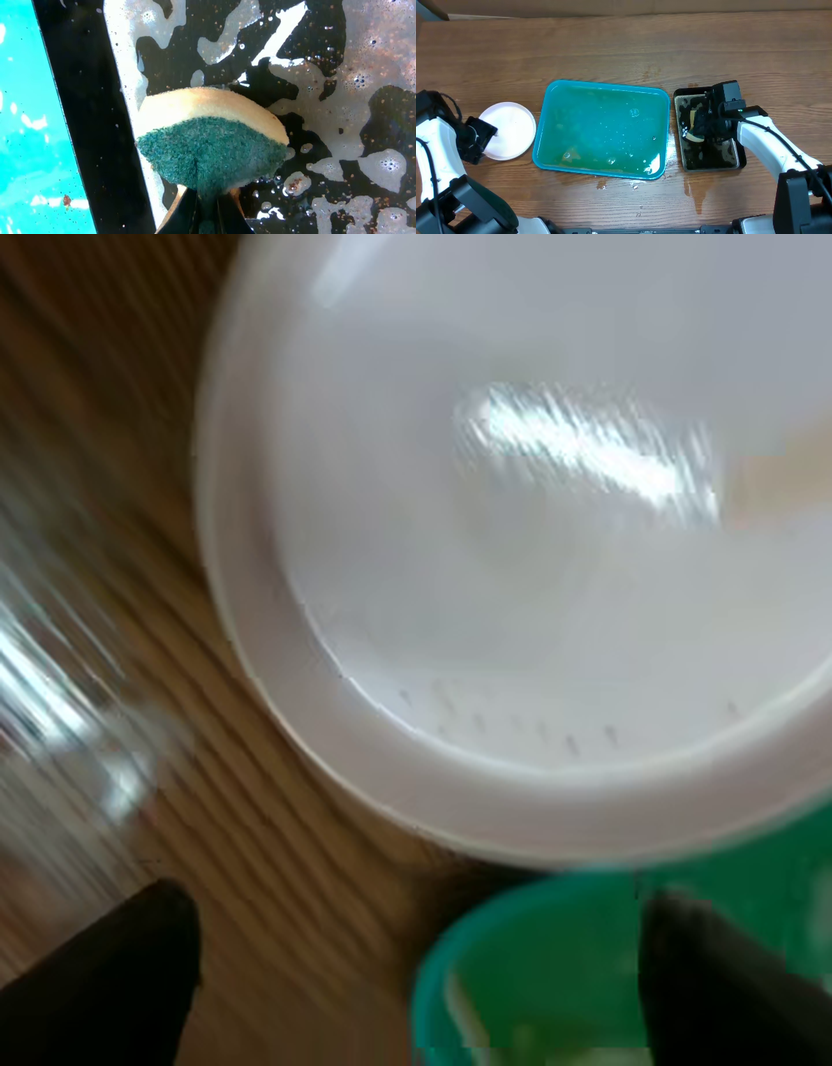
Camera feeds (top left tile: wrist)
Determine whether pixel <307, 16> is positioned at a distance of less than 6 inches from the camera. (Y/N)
Y.
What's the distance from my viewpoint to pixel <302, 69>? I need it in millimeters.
104 millimeters.
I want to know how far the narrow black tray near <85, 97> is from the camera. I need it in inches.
4.4 inches.
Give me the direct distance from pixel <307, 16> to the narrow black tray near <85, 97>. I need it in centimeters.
12.0 centimeters.
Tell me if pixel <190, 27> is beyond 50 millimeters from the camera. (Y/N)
Y.
